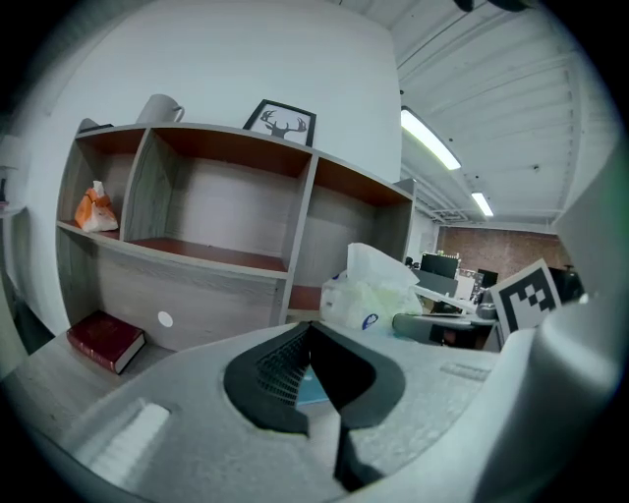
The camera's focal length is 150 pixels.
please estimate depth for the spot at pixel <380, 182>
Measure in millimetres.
Close to 266 millimetres.

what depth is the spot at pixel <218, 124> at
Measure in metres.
0.265 metres or so.

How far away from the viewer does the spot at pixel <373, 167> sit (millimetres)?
402 millimetres.

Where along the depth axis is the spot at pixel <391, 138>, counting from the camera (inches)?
The depth is 16.4 inches.

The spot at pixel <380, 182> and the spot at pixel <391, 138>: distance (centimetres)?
33.4 centimetres

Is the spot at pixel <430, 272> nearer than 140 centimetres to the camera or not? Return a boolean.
false

